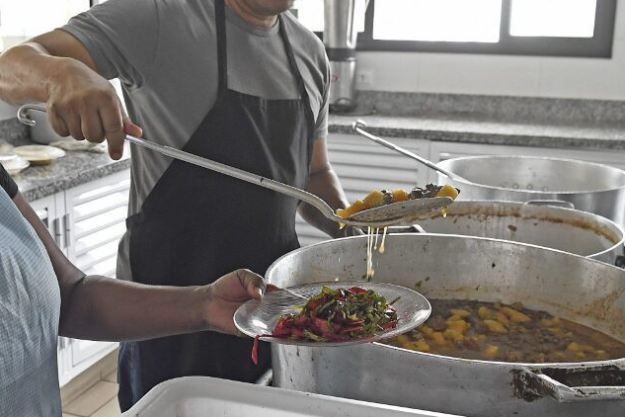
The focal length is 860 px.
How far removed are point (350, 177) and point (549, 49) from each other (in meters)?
1.26

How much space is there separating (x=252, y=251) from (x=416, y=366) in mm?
877

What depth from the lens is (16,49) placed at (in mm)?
1619

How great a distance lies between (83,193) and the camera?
11.1 ft

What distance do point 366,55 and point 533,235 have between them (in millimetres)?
2947

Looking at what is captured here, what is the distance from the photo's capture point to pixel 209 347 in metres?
1.93

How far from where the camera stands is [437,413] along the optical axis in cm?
108

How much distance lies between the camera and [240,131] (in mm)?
1938

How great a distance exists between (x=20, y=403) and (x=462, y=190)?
1489 mm

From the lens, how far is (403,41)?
4820mm

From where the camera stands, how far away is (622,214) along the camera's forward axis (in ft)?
7.28

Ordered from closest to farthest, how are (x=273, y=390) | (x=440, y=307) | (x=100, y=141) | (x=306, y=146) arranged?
1. (x=273, y=390)
2. (x=100, y=141)
3. (x=440, y=307)
4. (x=306, y=146)

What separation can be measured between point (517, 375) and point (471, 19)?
12.8 feet

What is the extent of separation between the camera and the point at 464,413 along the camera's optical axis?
1.13 meters

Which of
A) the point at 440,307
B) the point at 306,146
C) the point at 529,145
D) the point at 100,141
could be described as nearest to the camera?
the point at 100,141

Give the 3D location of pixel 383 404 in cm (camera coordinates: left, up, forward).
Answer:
(-9, -26, 113)

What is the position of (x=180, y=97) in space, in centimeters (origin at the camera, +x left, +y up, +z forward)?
(30, 25, 190)

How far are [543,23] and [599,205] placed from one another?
2700 mm

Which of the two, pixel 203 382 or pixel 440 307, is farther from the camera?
pixel 440 307

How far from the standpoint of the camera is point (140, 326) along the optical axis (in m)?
1.37

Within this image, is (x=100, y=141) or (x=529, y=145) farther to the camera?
(x=529, y=145)

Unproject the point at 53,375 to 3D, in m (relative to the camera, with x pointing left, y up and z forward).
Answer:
(0.38, -0.25, 1.23)

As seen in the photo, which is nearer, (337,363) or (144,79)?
(337,363)
